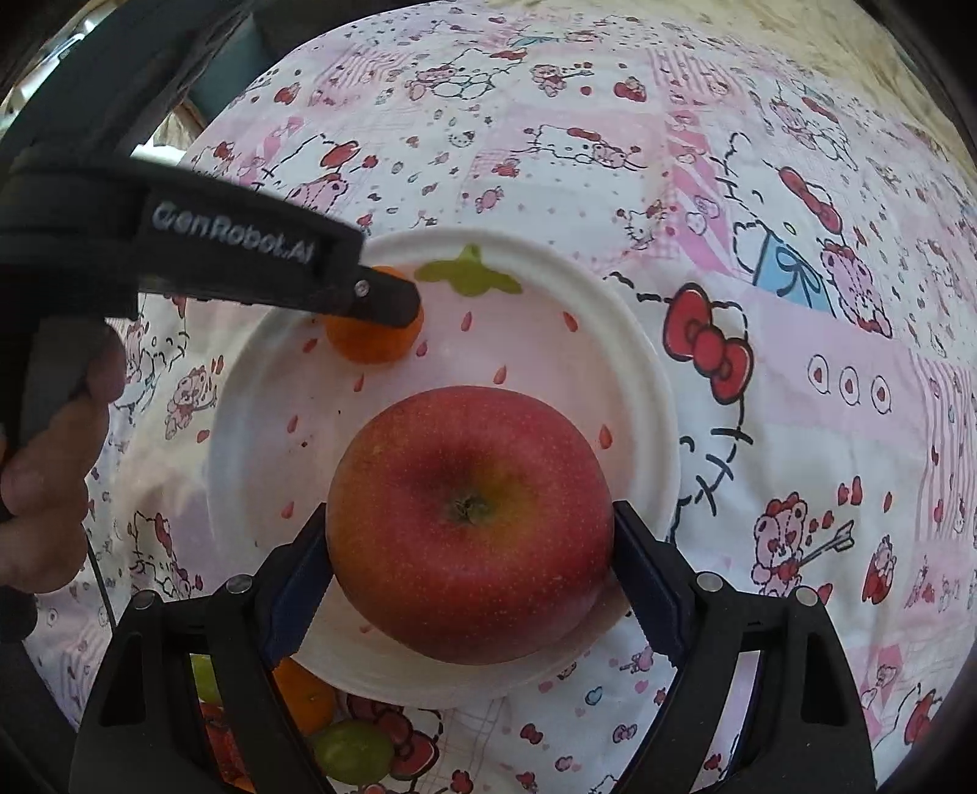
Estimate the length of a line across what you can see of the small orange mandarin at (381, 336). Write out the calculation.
Real size ≈ 3.9 cm
Opposite edges: (329, 341), (419, 333)
Size in the image = sqrt((419 - 329)^2 + (341 - 333)^2) = 90 px
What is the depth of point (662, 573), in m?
0.07
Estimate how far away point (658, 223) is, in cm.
14.5
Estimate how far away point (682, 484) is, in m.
0.12
